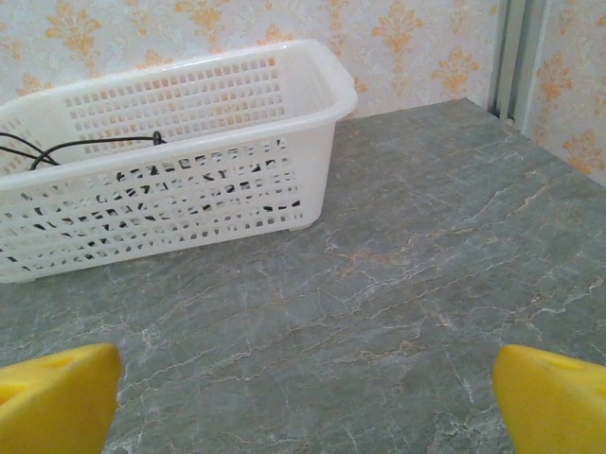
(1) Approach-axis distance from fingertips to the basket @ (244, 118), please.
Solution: Estimated 39.2 cm.
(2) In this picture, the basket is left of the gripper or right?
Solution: It's left for the basket.
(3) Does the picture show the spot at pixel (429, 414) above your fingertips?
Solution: No.
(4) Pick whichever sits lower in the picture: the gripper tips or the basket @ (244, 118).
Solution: The gripper tips are lower in the picture.
